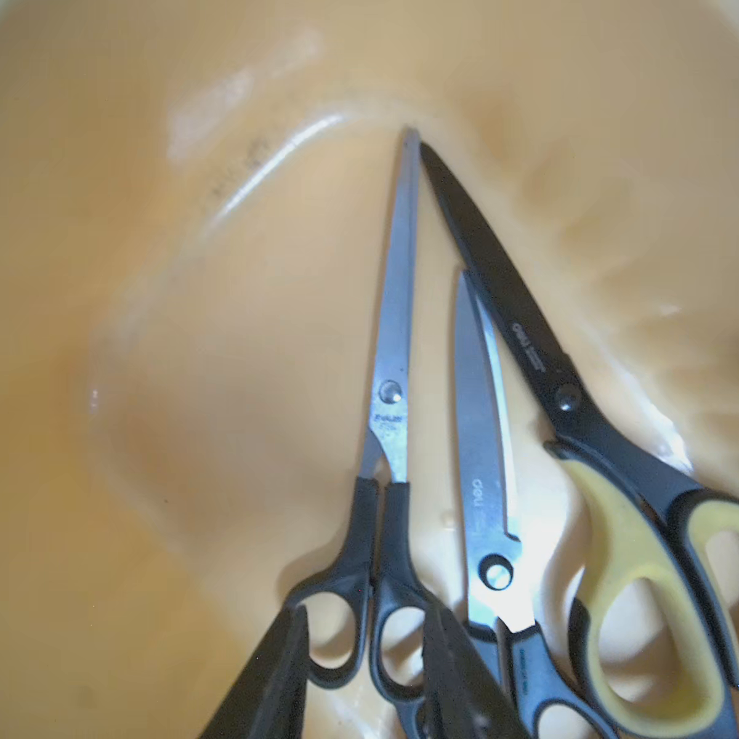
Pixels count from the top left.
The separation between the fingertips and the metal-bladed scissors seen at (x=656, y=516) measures 8.8 cm.
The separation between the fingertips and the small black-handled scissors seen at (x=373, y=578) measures 3.7 cm.
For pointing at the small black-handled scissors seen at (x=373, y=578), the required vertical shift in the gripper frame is down.
